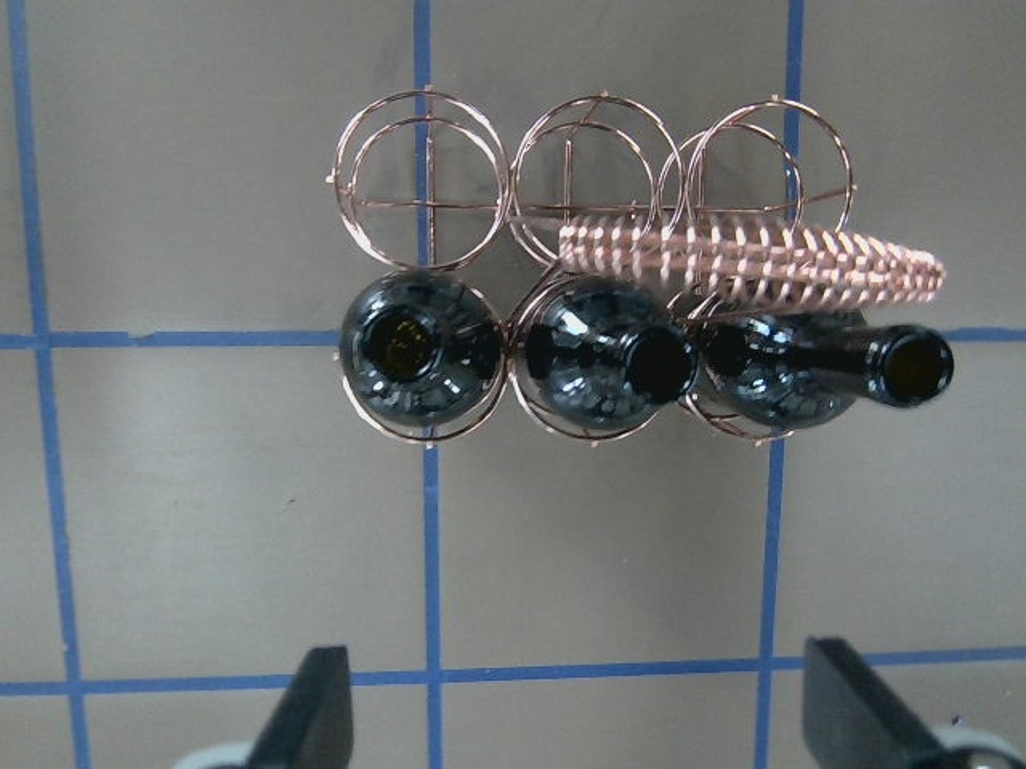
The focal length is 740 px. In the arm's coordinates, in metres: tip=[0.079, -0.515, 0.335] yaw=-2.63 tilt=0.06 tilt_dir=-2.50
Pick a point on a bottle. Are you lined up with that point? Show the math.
Bottle: pixel (422, 345)
Going straight down, the gripper lands at: (507, 428)
Offset right in the image ≈ -0.037 m
Offset up in the image ≈ 0.065 m
Image right, in the arm's axes = (cos(yaw), sin(yaw)) = (cos(-2.63), sin(-2.63)) = (-0.872, -0.490)
Image up, in the arm's axes = (-sin(yaw), cos(yaw)) = (0.490, -0.872)
Move = offset right × image right + offset up × image up = -0.037 × (-0.872, -0.490) + 0.065 × (0.490, -0.872) = (0.064, -0.039) m
Goal = tip + move = (0.079, -0.515) + (0.064, -0.039) = (0.143, -0.554) m
Length of the move = √(0.064² + (-0.039)²) = 0.075 m
Lined up (within 0.02 m)? 0.075 ≥ 0.02, so no
